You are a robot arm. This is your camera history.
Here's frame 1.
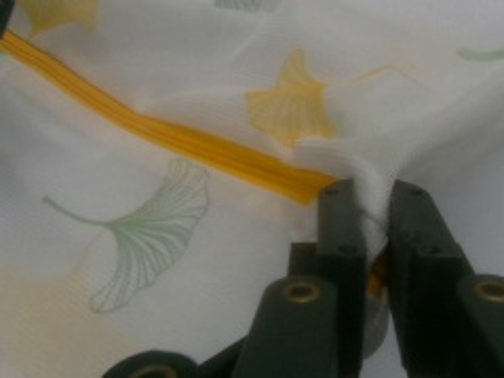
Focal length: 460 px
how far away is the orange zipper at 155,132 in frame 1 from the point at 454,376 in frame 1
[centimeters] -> 15.0 cm.
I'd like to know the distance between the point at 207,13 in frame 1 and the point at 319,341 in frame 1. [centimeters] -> 19.5 cm.
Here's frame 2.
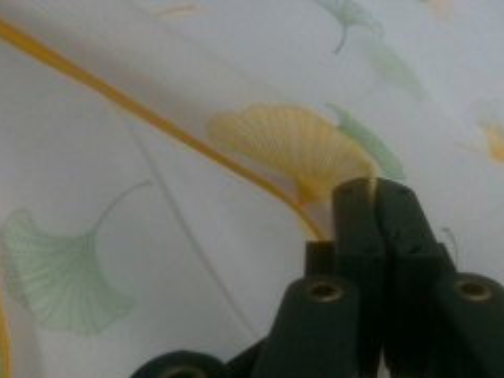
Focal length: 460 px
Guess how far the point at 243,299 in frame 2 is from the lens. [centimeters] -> 17.9 cm.
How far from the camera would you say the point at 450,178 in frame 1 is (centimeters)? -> 18.0 cm.
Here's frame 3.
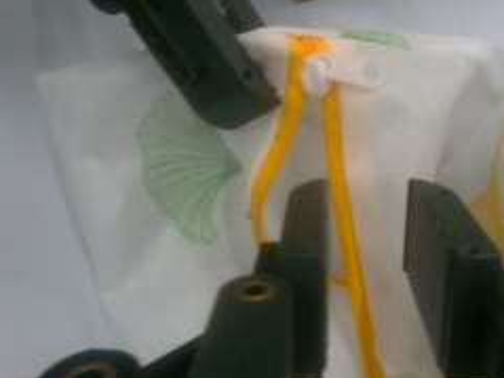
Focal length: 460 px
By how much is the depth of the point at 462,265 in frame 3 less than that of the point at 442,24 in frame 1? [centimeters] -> 16.3 cm.
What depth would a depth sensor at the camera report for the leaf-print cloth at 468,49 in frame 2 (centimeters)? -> 29.5 cm.
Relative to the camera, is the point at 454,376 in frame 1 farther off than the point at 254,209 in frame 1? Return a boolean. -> False
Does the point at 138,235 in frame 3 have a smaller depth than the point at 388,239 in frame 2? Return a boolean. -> False
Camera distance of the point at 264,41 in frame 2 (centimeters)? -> 25.0 cm.
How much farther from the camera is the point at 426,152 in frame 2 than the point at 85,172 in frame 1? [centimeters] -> 5.9 cm.
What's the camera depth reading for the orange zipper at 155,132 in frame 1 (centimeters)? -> 18.9 cm.
